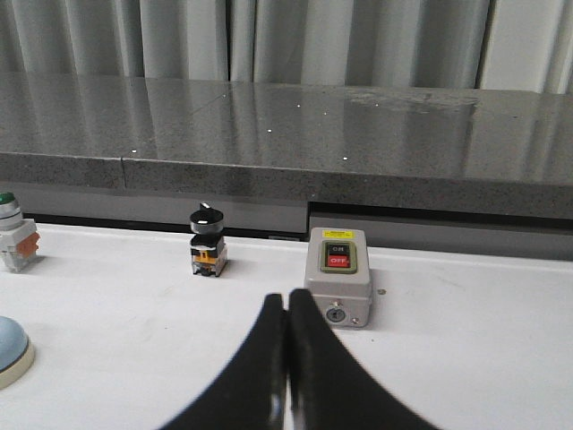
the point at (207, 87) depth estimate ... 100.0 centimeters
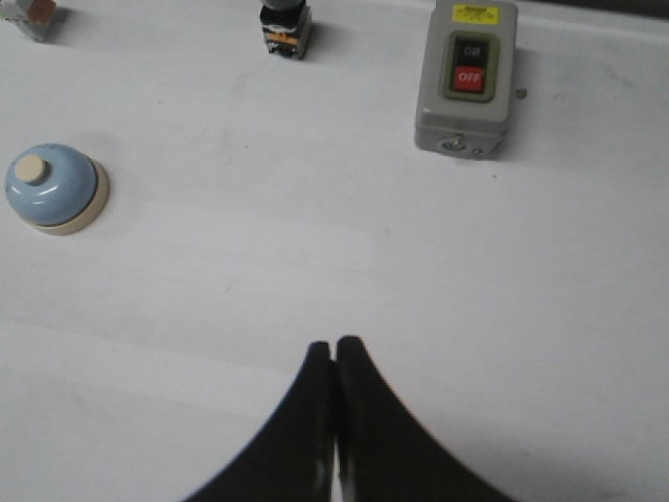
the point at (455, 255) depth estimate ... 35.1 centimeters
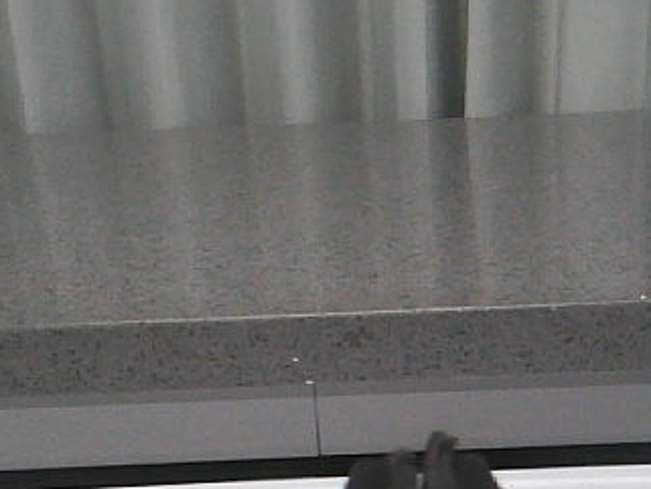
the point at (647, 35) depth estimate ... 105.8 centimeters
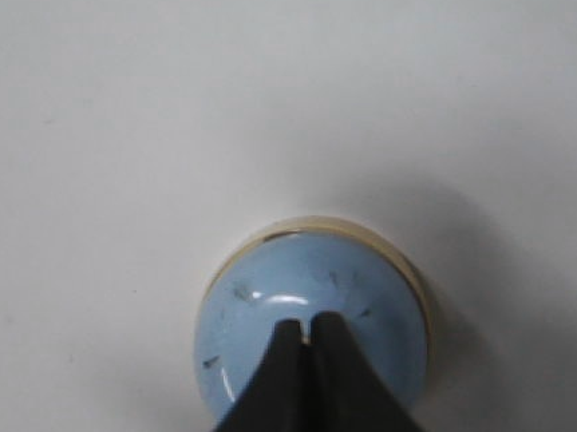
the point at (6, 377) depth estimate ... 19.8 centimeters
